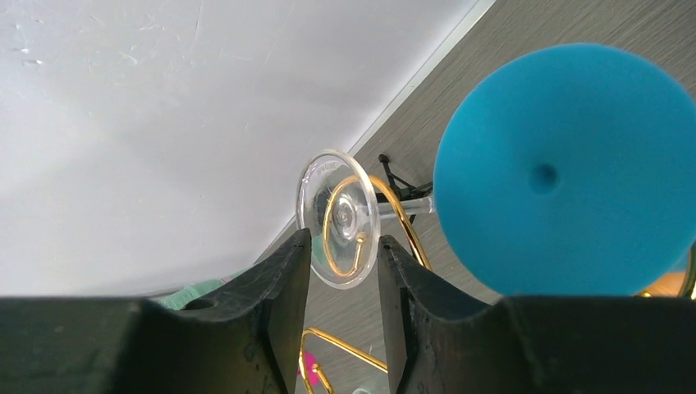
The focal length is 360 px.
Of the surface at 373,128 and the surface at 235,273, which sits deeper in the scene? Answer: surface at 235,273
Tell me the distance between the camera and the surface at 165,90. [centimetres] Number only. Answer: 43.0
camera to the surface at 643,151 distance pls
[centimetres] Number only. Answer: 8.6
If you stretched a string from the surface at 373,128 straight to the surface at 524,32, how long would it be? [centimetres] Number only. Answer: 28.0
